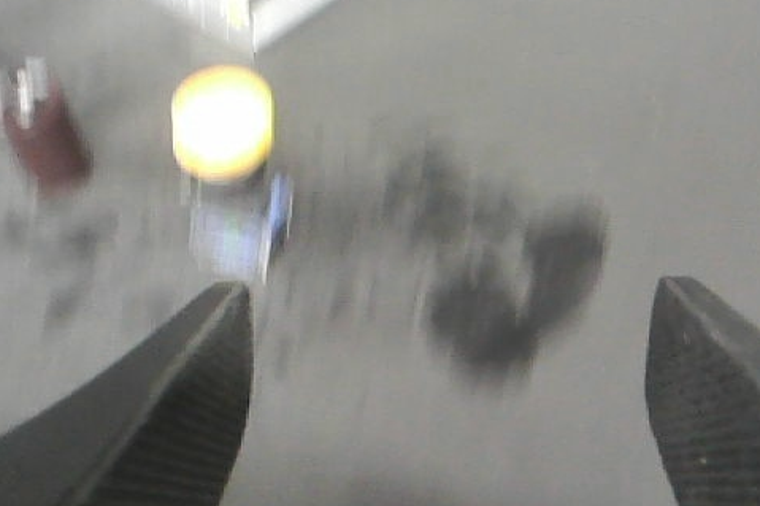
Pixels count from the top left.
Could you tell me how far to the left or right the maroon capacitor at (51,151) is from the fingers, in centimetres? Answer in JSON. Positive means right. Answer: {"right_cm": -18}
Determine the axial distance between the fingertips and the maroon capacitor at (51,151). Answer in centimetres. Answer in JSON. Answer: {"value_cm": 23}
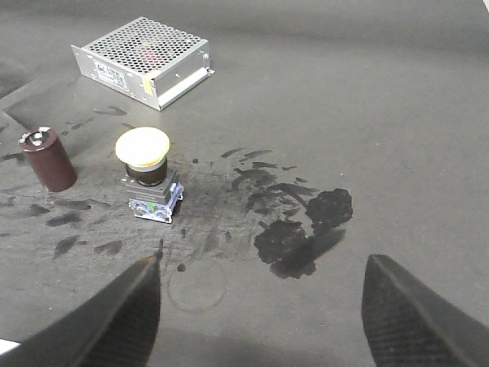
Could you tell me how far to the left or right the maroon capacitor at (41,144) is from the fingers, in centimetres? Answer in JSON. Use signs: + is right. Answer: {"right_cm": -18}
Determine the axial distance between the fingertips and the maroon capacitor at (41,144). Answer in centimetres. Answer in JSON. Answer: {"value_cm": 22}
